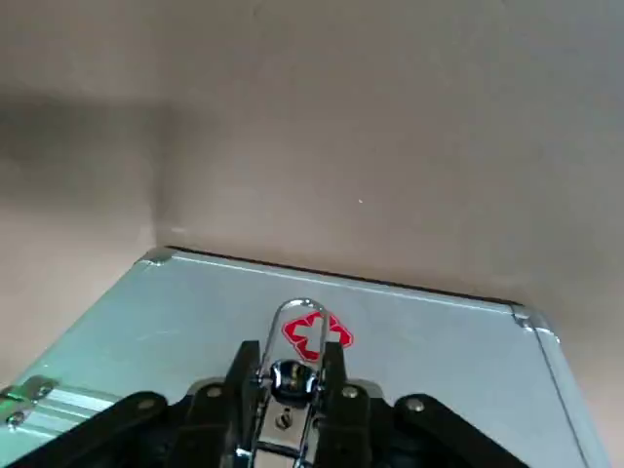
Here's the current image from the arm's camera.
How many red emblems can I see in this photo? There is one red emblem.
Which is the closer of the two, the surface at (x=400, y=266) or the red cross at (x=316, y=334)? the red cross at (x=316, y=334)
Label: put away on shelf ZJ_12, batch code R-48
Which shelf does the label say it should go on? Shelf ZJ_12
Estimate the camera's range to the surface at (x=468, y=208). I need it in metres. 0.191 m
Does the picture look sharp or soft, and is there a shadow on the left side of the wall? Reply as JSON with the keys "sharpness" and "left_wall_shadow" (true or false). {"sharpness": "soft", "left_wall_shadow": true}
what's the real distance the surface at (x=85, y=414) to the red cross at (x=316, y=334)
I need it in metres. 0.101 m
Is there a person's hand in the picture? No, there is no hand to be seen.
